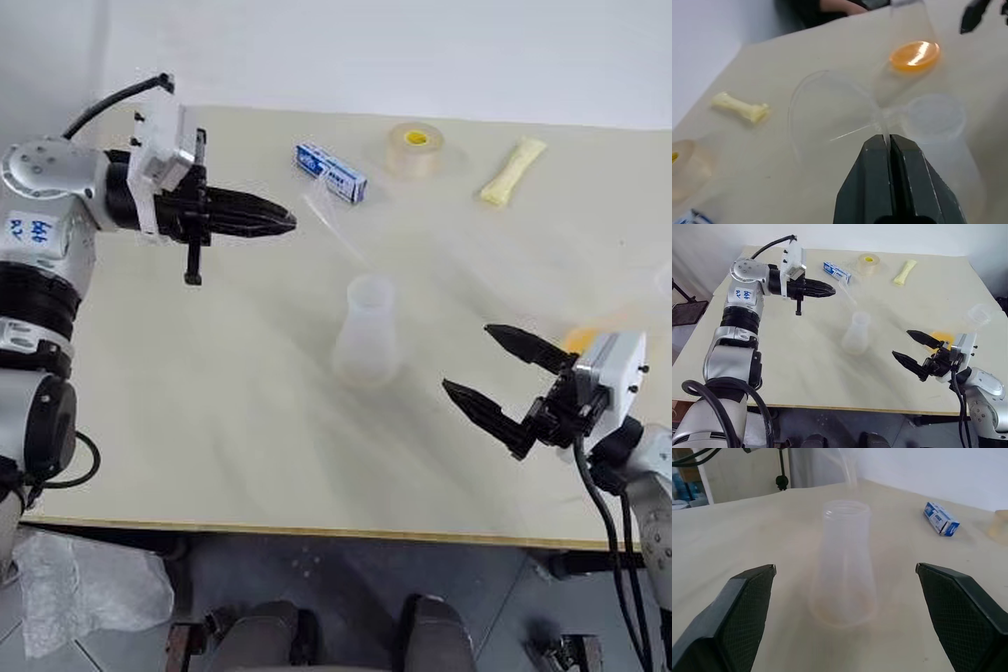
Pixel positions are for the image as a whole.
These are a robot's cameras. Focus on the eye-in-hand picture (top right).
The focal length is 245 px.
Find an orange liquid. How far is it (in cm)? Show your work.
Position in the image: (915, 54)
Opposite edges: (891, 64), (939, 48)
Apparent size = √((939 - 891)² + (64 - 48)²) = 51 px
Actual size ≈ 9.4 cm
Distance = focal length · actual size / apparent size = 245 · 9.4 / 51 = 45.2 cm
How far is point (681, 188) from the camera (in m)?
0.404
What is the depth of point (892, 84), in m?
0.432
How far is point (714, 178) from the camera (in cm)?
41.2
